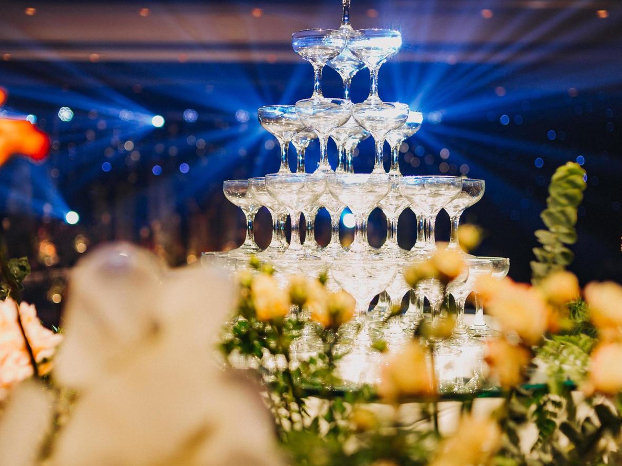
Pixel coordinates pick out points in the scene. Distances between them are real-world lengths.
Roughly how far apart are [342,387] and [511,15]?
4254mm

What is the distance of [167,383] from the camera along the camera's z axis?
20cm

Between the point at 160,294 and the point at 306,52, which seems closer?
the point at 160,294

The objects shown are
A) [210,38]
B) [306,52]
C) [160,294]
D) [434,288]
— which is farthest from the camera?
[210,38]

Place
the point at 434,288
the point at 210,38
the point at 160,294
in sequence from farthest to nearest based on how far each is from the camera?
the point at 210,38 → the point at 434,288 → the point at 160,294

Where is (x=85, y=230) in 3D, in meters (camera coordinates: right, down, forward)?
(-1.60, -0.01, 5.41)

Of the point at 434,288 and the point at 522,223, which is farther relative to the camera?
the point at 522,223

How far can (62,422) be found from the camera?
12.1 inches

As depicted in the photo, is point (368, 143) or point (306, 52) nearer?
point (306, 52)

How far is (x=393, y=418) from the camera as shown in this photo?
29cm

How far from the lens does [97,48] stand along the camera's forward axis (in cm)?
512

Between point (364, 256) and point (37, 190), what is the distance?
4.69 m

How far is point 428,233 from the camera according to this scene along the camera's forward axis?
52.8 inches

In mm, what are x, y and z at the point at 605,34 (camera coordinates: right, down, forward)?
(1813, -1224, 4688)

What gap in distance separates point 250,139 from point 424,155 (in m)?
1.32

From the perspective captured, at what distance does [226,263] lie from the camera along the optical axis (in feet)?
4.02

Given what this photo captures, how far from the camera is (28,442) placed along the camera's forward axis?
0.21 meters

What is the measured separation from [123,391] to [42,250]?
16.8 feet

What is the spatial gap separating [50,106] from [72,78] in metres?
0.36

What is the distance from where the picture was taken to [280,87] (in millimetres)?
5530

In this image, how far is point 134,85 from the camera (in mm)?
5654

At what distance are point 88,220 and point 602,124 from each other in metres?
3.72

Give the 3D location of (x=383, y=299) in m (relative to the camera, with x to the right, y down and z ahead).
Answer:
(0.14, 0.13, 1.43)
